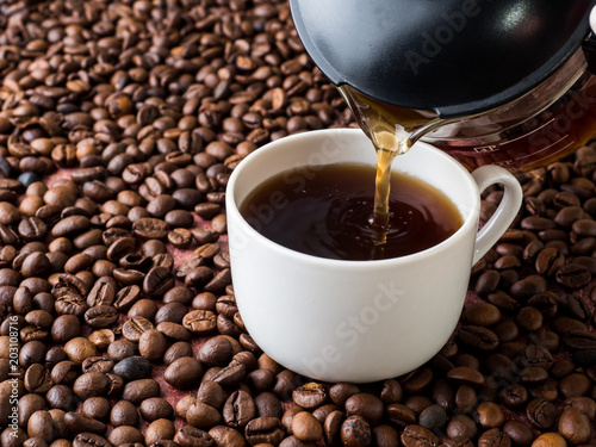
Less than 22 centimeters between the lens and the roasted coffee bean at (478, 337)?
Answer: No
